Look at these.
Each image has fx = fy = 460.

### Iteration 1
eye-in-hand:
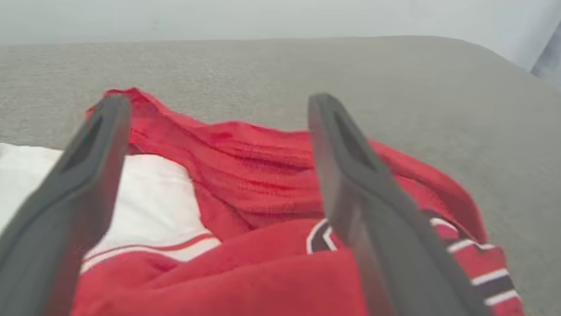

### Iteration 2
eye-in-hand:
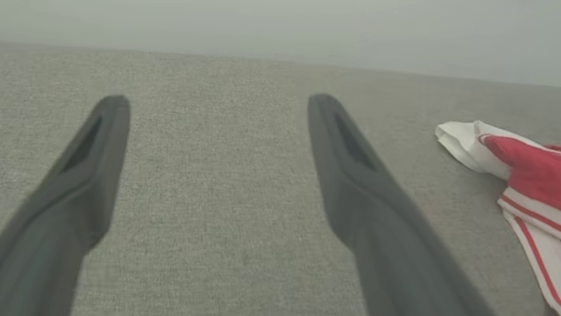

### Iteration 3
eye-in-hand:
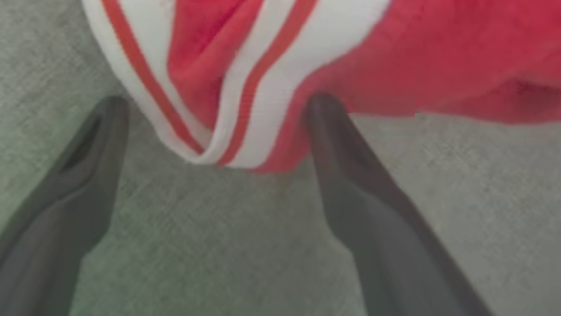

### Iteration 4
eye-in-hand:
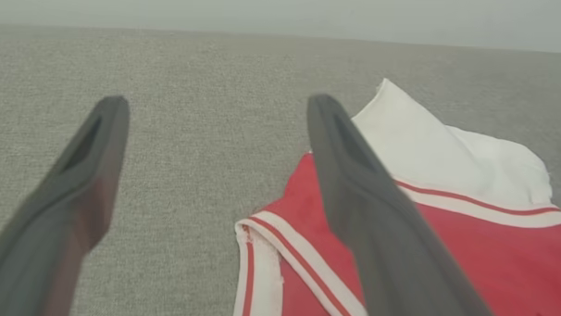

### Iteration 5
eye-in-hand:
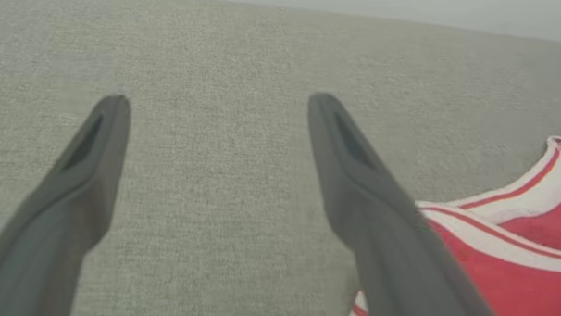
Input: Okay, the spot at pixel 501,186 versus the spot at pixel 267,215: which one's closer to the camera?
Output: spot at pixel 267,215
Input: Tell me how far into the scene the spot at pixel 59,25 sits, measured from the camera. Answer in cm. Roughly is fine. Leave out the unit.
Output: 32
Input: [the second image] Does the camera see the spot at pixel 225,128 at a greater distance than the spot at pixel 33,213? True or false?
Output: True
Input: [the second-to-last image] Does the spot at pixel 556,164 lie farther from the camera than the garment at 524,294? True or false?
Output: True
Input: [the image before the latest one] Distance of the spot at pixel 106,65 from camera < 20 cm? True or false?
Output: False
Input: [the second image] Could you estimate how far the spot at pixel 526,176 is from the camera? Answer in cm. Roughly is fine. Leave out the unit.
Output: 30
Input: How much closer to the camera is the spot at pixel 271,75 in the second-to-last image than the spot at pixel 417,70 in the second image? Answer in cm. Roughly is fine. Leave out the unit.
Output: 30
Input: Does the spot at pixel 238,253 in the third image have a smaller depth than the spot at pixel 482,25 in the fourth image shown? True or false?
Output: True
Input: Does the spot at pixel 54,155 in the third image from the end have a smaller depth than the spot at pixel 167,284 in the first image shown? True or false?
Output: True
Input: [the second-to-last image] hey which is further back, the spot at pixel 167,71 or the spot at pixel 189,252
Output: spot at pixel 167,71
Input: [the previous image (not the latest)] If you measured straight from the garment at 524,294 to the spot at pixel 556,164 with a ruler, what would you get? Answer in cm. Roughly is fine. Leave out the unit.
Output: 16
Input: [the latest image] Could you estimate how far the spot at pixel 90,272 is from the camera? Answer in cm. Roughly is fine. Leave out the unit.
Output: 19
